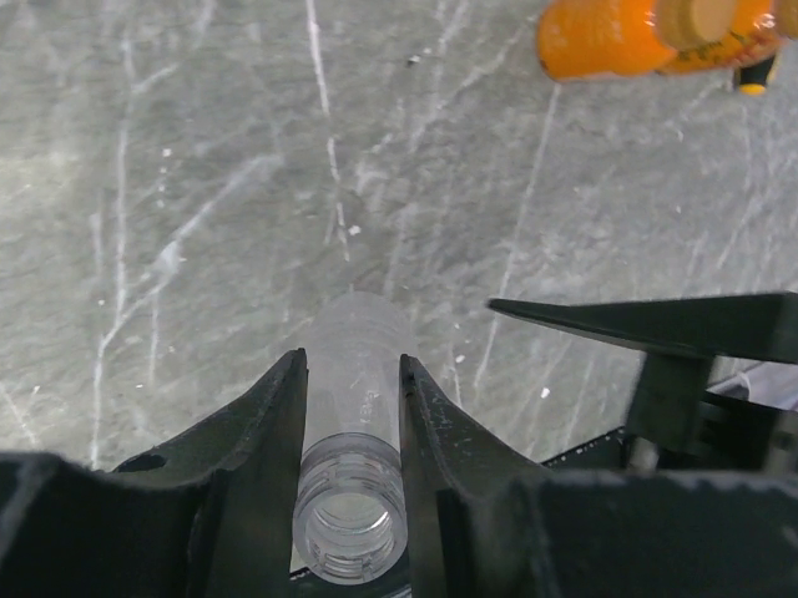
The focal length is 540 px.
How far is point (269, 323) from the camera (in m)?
0.362
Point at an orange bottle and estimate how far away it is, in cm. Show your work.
Position in the image: (616, 37)
Edges: (536, 39), (717, 39)
Size in the image = 717 - 536 = 181 px
Real size ≈ 12.0 cm
Depth = focal length · real size / size in the image = 540 · 12.0 / 181 = 35.8 cm
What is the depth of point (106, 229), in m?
0.306
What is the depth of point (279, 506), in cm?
10.2
